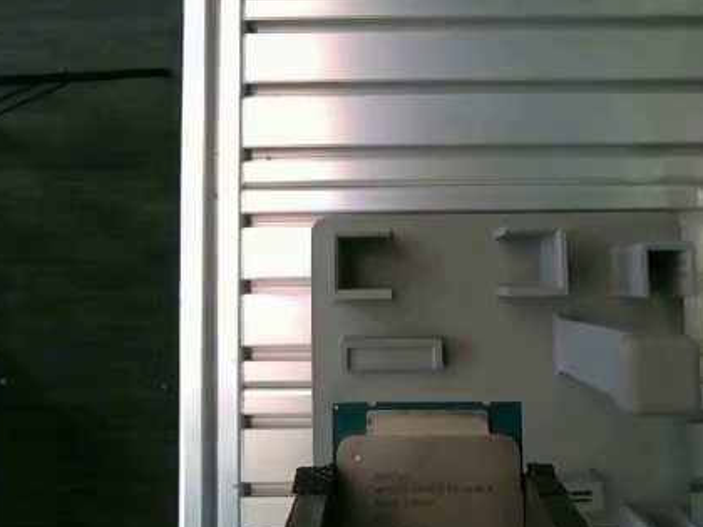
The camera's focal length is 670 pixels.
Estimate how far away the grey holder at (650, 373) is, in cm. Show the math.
Real size ≈ 2.9 cm
Edges: (619, 407), (630, 333)
Apparent size = √((630 − 619)² + (407 − 333)²) = 75 px
Distance from the camera = focal length × real size / apparent size = 670 × 2.9 / 75 = 25.9 cm
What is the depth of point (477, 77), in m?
0.40
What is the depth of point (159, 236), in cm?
124.5
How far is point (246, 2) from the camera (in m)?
0.41
